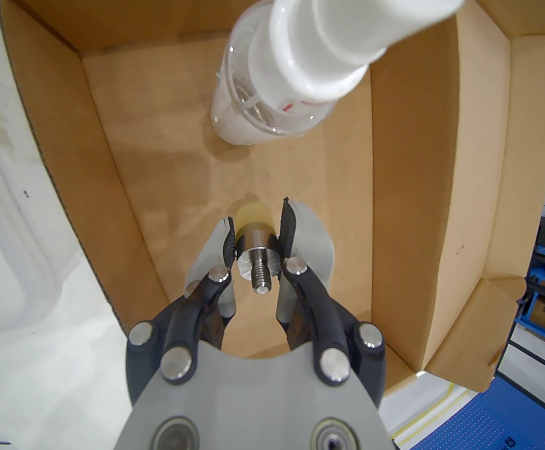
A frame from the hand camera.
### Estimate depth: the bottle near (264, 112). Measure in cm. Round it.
The camera is 6 centimetres from the bottle near (264, 112).

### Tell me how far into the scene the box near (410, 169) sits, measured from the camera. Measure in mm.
About 159 millimetres.

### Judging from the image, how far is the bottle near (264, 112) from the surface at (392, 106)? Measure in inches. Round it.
Looks like 6 inches.

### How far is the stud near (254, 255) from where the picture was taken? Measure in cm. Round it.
11 centimetres, roughly.

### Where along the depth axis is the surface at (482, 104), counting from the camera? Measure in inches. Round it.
6 inches.

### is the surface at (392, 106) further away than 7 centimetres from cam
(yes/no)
Yes

